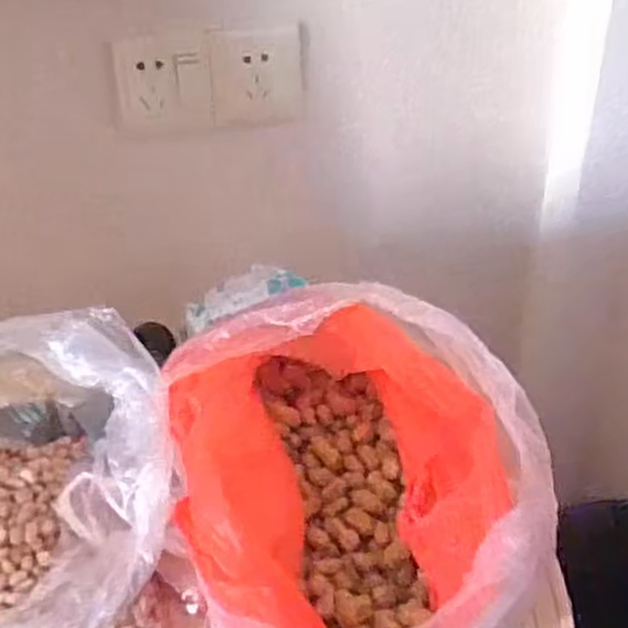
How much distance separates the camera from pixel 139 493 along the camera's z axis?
465 mm

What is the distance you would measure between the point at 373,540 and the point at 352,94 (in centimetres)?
43.1

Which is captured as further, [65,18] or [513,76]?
[513,76]

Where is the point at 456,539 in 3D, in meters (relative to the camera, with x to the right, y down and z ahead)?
(0.087, 0.138, 0.497)

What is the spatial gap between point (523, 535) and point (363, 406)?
7.33 inches

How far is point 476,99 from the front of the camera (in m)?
0.827

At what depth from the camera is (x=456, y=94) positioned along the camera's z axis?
0.820 metres

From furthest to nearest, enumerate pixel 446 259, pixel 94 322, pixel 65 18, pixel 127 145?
pixel 446 259 → pixel 127 145 → pixel 65 18 → pixel 94 322

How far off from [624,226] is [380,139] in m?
0.265

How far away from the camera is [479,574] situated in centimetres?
46.2

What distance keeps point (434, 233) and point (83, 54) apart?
393mm

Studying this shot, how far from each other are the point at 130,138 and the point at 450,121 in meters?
0.311

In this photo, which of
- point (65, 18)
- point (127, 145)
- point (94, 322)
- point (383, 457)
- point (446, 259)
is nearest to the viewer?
point (94, 322)

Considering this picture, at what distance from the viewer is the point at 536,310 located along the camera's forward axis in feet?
3.114

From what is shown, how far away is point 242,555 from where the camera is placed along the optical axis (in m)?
0.456

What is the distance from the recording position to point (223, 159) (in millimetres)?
796

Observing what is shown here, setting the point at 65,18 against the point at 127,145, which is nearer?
the point at 65,18

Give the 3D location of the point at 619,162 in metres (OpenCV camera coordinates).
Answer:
(0.300, -0.147, 0.832)

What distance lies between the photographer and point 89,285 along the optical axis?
2.633 ft

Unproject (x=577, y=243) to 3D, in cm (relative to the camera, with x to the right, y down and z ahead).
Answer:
(28.1, -7.4, 89.4)

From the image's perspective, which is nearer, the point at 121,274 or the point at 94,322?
the point at 94,322

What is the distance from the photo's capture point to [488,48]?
0.800 meters

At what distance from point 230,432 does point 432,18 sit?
17.98 inches
